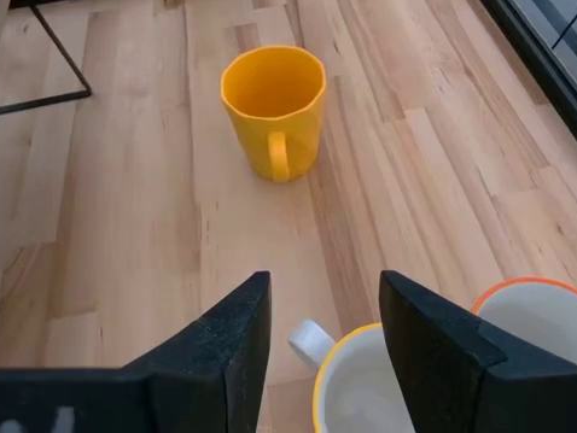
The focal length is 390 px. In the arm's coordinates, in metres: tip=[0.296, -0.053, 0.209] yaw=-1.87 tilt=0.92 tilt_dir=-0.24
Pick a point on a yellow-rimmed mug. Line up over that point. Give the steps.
Yellow-rimmed mug: pixel (362, 385)
Where the gripper would land: (328, 368)
Gap right in the picture ~ 0.026 m
Gap up in the picture ~ 0.007 m, after correcting for the viewing angle (in raw pixels, the point is below the landing spot)
Picture right, in the arm's axes = (cos(yaw), sin(yaw)) = (cos(-1.87), sin(-1.87)) = (-0.295, -0.956)
Picture up, in the arm's axes = (-sin(yaw), cos(yaw)) = (0.956, -0.295)
Move = gap right * picture right + gap up * picture up = 0.026 * (-0.295, -0.956) + 0.007 * (0.956, -0.295) = (-0.001, -0.027) m
Goal = tip + move = (0.296, -0.053) + (-0.001, -0.027) = (0.295, -0.080) m
Distance to move = sqrt((-0.001)**2 + (-0.027)**2) = 0.027 m
Lined up already (within 0.02 m)? 0.027 >= 0.02, so no
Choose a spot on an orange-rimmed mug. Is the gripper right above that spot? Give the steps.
Orange-rimmed mug: pixel (554, 339)
Where the gripper would land: (328, 368)
Gap right in the picture ~ 0.139 m
Gap up in the picture ~ 0.022 m
Picture right, in the arm's axes = (cos(yaw), sin(yaw)) = (cos(-1.87), sin(-1.87)) = (-0.295, -0.956)
Picture up, in the arm's axes = (-sin(yaw), cos(yaw)) = (0.956, -0.295)
Move = gap right * picture right + gap up * picture up = 0.139 * (-0.295, -0.956) + 0.022 * (0.956, -0.295) = (-0.020, -0.139) m
Goal = tip + move = (0.296, -0.053) + (-0.020, -0.139) = (0.276, -0.192) m
Distance to move = sqrt((-0.020)**2 + (-0.139)**2) = 0.140 m
Lined up (within 0.02 m)? 0.140 >= 0.02, so no
